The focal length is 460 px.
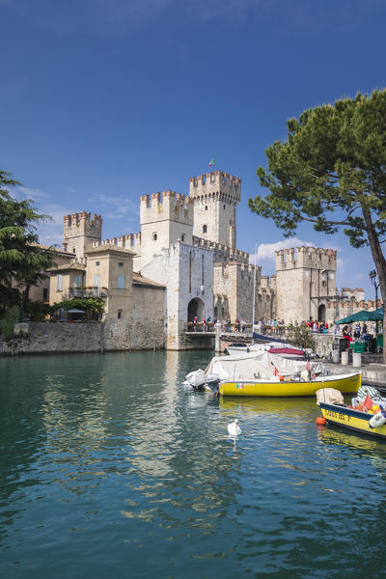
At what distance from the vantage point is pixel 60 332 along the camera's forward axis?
107 ft

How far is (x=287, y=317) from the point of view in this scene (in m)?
51.5

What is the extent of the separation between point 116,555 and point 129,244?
48.7 metres

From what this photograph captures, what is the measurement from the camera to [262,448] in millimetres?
10031

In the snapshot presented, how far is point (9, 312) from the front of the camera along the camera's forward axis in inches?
1183

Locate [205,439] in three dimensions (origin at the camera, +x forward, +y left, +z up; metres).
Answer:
(10.73, -0.28, -3.49)

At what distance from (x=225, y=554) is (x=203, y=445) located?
15.3ft

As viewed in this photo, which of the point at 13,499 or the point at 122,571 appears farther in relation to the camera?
the point at 13,499

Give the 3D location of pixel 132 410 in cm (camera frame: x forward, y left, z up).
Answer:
(1383, 181, -362)

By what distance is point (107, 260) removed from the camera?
120ft

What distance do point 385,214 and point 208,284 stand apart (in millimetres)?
29397

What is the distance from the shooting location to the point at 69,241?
189ft

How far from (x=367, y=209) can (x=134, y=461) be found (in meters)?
12.6

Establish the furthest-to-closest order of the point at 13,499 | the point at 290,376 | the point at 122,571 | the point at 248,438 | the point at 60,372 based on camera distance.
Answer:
1. the point at 60,372
2. the point at 290,376
3. the point at 248,438
4. the point at 13,499
5. the point at 122,571

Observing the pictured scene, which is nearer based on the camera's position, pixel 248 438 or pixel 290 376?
pixel 248 438

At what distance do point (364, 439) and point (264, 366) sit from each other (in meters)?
7.36

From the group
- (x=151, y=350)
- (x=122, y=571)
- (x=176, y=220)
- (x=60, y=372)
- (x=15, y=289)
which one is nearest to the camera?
(x=122, y=571)

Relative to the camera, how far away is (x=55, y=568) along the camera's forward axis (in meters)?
5.18

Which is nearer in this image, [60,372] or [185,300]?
[60,372]

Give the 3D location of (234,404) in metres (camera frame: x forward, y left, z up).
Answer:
(15.48, -1.41, -3.86)

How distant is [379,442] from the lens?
1080cm

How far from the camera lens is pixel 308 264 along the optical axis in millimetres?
50594

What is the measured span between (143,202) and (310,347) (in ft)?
87.7
